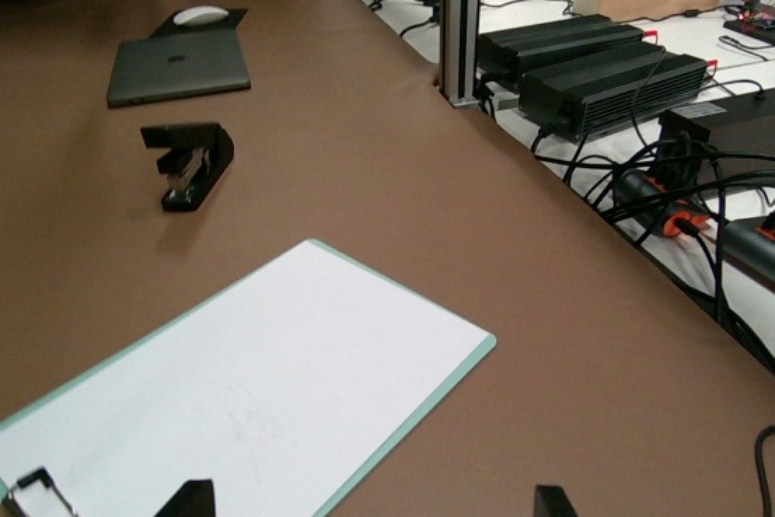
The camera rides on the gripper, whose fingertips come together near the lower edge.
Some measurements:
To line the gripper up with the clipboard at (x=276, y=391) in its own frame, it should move 86 mm left and 32 mm down.
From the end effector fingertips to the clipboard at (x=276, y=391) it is 242 mm.
